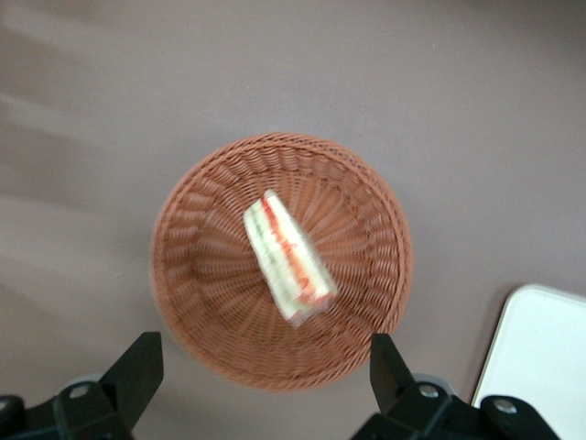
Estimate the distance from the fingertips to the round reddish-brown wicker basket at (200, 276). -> Approximately 11.6 inches.
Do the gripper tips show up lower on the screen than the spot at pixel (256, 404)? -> No.
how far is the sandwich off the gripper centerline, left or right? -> Should be 0.3 inches to the right.
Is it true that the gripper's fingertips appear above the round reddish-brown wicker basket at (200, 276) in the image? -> No.
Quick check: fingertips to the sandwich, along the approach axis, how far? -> About 7.1 inches along the axis.
